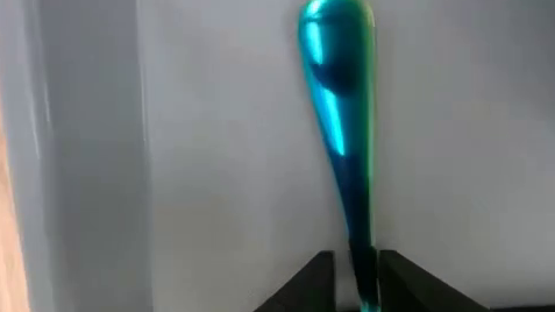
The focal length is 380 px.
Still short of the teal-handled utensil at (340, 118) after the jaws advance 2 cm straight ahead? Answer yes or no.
No.
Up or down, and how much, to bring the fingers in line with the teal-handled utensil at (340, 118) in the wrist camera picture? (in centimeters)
Up by 4.2 cm.
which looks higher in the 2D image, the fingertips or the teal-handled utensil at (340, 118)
The teal-handled utensil at (340, 118).
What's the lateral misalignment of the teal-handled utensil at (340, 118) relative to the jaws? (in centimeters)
Left by 0.6 cm.
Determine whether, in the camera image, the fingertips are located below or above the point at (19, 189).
Below.
